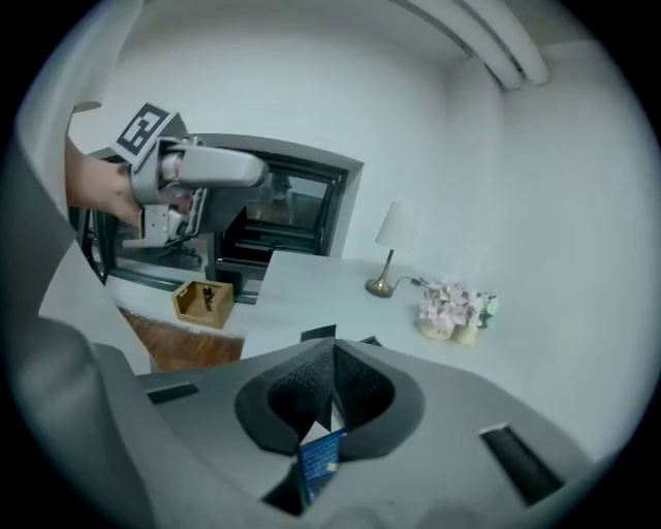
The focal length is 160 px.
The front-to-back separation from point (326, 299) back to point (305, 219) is 110.9 centimetres.
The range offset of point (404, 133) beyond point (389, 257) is 15.5 centimetres.
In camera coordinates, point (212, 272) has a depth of 109.1 centimetres.
